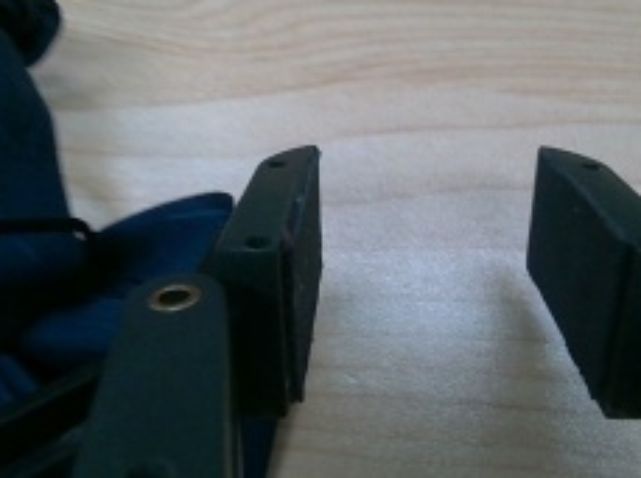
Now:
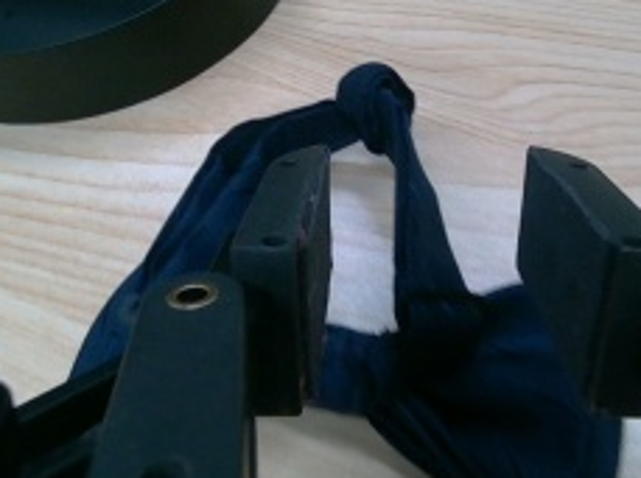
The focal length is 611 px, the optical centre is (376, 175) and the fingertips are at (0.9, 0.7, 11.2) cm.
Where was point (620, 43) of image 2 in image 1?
out of view
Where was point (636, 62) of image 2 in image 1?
out of view
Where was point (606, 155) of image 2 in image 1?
[306, 53]
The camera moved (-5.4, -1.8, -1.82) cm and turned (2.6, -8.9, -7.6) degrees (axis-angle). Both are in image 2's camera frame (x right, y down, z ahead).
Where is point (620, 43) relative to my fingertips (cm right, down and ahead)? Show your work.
Same point in image 1: out of view, so can't triangulate
Estimated depth ≈ 19.3 cm
Right of the camera = (x - centre x) · depth / focal length = (620 - 376) · 19.3 / 611 = 7.7 cm
Down from the camera = (y - centre y) · depth / focal length = (43 - 175) · 19.3 / 611 = -4.2 cm
From the fingertips = (right, down, depth) - fingertips = (7.7, -4.2, 19.3) - (0.9, 0.7, 11.2) = (6.8, -4.9, 8.1) cm
Would the fingertips close on that exact spot? no
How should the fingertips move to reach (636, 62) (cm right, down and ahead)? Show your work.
Same point in image 1: out of view, so can't triangulate
Estimated depth ≈ 18.8 cm
Right of the camera = (x - centre x) · depth / focal length = (636 - 376) · 18.8 / 611 = 8.0 cm
Down from the camera = (y - centre y) · depth / focal length = (62 - 175) · 18.8 / 611 = -3.5 cm
From the fingertips = (right, down, depth) - fingertips = (8.0, -3.5, 18.8) - (0.9, 0.7, 11.2) = (7.1, -4.2, 7.6) cm
Would the fingertips close on that exact spot? no
